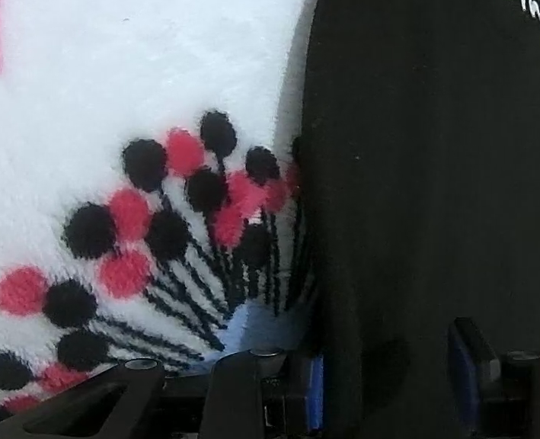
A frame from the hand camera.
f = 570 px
| sensor-to-spot at pixel column 330, row 255 distance | 0.14 metres. |
| camera depth of the spot at pixel column 77, row 240 | 0.10 metres. |
| the spot at pixel column 325, row 17 depth value | 0.16 metres. |
| farther one between the spot at pixel column 412, row 27 and the spot at pixel column 417, row 271 | The spot at pixel column 412, row 27. |
| sensor-to-spot at pixel column 531, row 113 distance | 0.29 metres. |
| the spot at pixel column 77, row 240 / the spot at pixel column 330, row 255 distance | 0.06 metres. |
| the spot at pixel column 190, row 362 range from camera | 0.12 metres. |
